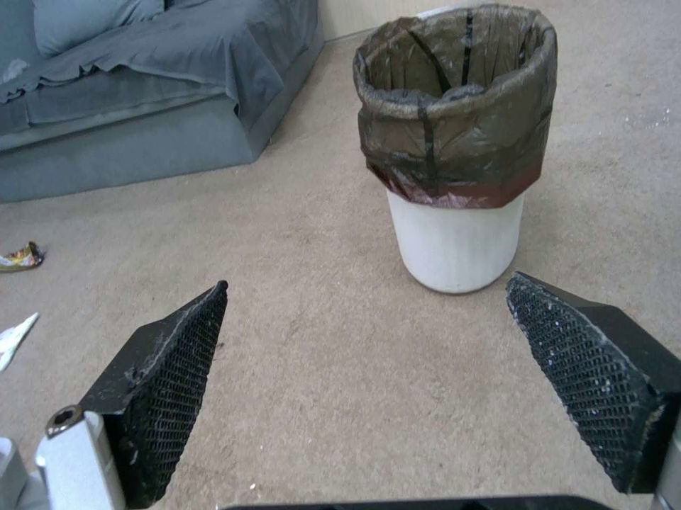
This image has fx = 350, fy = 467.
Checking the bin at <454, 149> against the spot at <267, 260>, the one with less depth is the bin at <454, 149>.
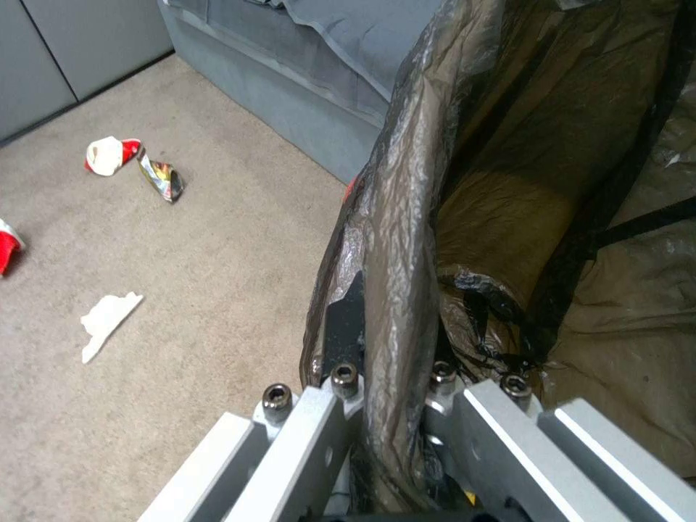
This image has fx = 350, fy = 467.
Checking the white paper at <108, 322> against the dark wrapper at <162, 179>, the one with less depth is the white paper.
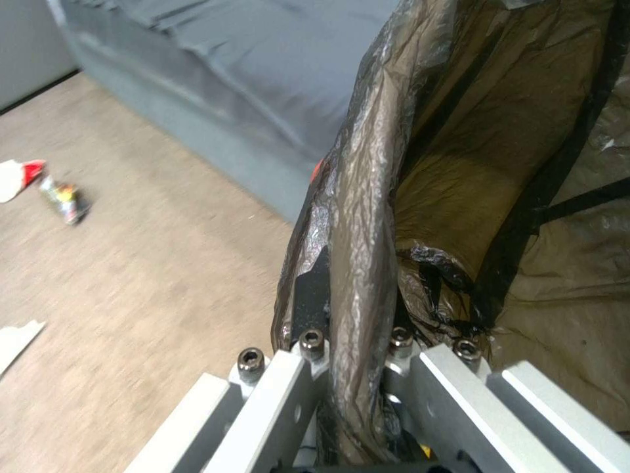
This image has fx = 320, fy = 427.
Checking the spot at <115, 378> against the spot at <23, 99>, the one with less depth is the spot at <115, 378>.
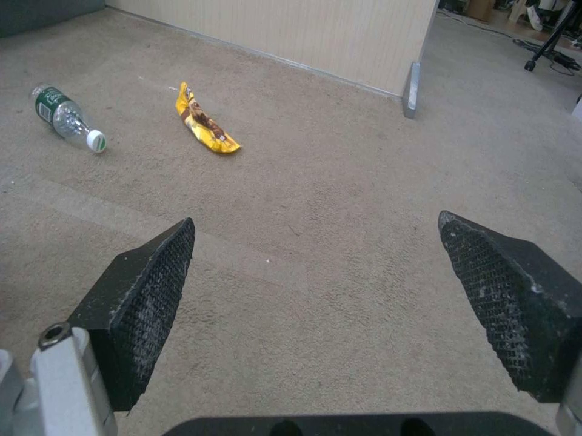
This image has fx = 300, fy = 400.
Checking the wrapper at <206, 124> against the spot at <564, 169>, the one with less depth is the wrapper at <206, 124>.
